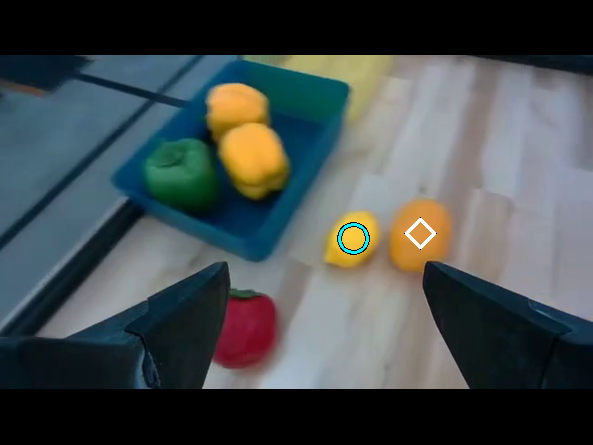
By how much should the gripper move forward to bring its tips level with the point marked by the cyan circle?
7 inches more.

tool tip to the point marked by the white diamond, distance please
I estimate 8 inches.

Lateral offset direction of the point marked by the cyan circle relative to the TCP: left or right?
Looks like right.

